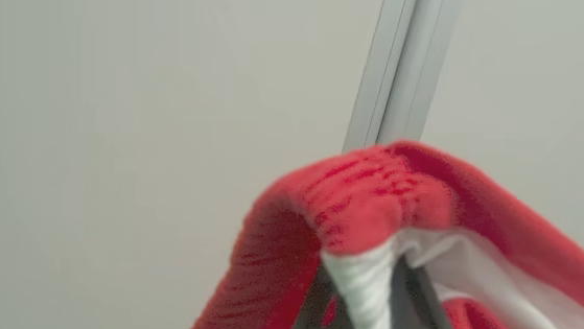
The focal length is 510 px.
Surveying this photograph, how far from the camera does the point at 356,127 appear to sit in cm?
41.2

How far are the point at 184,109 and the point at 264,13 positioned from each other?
8.9 centimetres

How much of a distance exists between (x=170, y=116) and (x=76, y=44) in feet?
0.22

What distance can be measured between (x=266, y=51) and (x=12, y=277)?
0.741ft

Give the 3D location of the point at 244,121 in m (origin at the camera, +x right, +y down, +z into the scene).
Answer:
(-0.032, -0.030, 0.384)

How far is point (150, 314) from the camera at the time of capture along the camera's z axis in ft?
1.24

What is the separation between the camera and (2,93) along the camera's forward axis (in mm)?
339

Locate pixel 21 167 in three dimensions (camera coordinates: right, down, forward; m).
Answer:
(-0.165, 0.004, 0.345)

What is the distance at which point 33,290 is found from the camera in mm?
355

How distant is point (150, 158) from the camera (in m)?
0.37

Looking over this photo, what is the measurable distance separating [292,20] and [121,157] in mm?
153

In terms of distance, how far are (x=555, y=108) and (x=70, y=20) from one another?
0.41 metres

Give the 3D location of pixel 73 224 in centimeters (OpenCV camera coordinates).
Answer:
(-14.1, 4.0, 35.7)

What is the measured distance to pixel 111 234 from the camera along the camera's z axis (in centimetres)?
36.4

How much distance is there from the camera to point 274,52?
387 millimetres

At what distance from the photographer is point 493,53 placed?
446 millimetres

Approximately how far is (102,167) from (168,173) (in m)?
0.04

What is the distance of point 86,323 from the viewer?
1.201 ft
